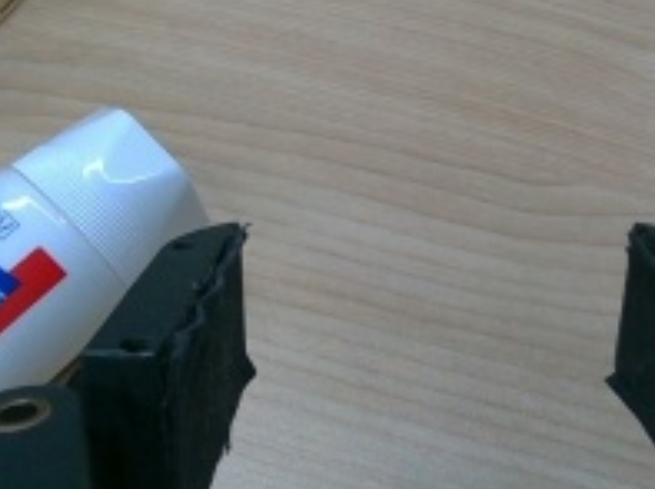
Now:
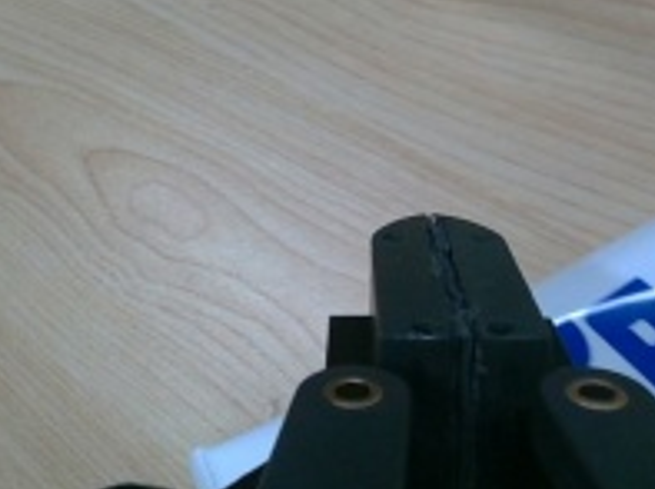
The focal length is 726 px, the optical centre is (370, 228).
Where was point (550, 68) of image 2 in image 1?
out of view
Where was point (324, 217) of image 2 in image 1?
out of view
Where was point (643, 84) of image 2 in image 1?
out of view
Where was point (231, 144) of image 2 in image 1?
out of view
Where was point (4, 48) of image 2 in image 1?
out of view
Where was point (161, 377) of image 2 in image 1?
out of view
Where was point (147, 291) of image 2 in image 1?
out of view
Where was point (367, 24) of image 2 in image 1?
out of view
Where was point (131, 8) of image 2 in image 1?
out of view
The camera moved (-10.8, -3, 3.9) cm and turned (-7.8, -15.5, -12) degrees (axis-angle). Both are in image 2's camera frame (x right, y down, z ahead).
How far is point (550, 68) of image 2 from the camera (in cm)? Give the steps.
Same point in image 1: out of view, so can't triangulate
Depth ~ 18.6 cm
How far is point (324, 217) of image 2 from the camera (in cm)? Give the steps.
Same point in image 1: out of view, so can't triangulate
Depth ~ 17.2 cm
